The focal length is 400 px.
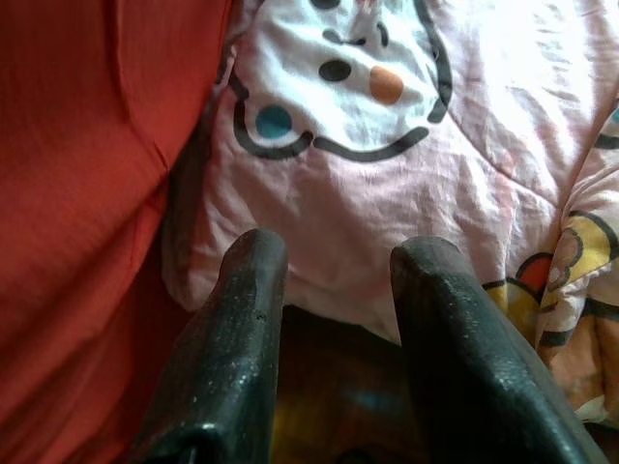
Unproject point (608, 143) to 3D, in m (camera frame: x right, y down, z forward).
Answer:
(0.198, -0.058, 0.252)

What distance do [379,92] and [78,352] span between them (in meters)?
0.27

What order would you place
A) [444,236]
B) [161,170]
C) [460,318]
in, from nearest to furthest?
[460,318]
[161,170]
[444,236]

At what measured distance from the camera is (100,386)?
0.35 m

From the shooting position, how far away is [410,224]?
269 mm

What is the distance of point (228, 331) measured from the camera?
0.06 meters

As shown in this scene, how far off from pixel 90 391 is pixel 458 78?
40.5cm

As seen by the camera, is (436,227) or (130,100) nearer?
(130,100)

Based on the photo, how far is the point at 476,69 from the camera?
296mm

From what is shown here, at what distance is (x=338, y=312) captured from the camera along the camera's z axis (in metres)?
0.33

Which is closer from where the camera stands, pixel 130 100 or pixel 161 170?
pixel 130 100

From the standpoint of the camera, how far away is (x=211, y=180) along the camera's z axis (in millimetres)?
298

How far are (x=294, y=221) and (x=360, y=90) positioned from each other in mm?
109

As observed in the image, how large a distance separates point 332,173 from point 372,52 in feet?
0.34

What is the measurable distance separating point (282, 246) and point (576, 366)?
0.777ft

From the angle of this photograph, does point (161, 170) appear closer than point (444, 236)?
Yes

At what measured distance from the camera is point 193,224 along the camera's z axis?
0.34 meters

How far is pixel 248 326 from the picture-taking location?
0.205 ft

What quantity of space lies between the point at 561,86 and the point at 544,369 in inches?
12.26

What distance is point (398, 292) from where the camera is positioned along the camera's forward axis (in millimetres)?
98

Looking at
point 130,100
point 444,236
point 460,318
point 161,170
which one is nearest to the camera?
point 460,318

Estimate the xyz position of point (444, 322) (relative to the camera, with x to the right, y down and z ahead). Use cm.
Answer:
(2.3, 1.6, 6.7)

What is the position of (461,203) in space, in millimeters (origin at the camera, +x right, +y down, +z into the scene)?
(105, -19, 266)
